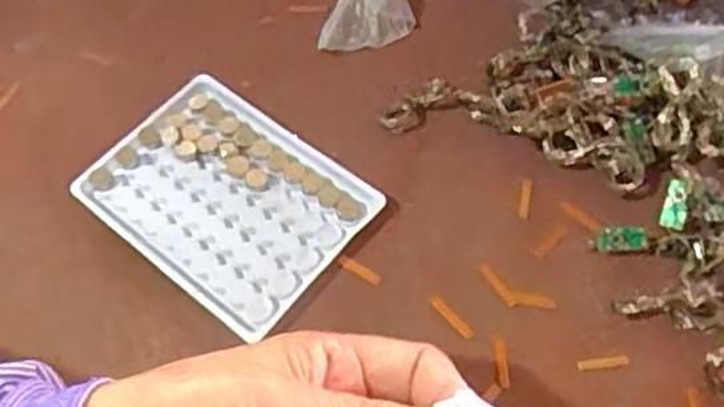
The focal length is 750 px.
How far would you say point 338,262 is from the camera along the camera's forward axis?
349 mm

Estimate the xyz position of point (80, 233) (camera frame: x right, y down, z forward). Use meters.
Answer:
(-0.140, 0.015, 0.370)

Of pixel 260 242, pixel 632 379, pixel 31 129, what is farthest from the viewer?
pixel 31 129

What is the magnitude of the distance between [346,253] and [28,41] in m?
0.24

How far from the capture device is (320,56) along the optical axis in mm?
421

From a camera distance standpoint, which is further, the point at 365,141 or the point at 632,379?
the point at 365,141

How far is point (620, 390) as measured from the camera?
12.42 inches

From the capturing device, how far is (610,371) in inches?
12.58

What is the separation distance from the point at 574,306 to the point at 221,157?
186 millimetres

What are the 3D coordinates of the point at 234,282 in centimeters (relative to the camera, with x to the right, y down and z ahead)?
(-5.9, 3.7, 34.5)

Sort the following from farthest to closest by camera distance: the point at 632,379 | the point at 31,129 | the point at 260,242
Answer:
the point at 31,129 > the point at 260,242 > the point at 632,379

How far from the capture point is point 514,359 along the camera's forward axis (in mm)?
324

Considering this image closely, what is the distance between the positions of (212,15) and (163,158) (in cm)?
10.9

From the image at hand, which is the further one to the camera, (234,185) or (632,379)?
(234,185)

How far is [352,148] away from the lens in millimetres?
379

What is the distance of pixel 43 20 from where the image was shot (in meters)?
0.45

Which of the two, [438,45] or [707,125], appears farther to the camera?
[438,45]

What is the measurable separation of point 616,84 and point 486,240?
9.7cm

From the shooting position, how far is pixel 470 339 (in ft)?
1.09

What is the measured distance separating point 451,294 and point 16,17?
0.31 m

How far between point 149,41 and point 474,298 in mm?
244

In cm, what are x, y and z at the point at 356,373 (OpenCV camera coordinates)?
(-0.2, 5.9, 26.0)

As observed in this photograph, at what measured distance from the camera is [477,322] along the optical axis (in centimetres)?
33.5
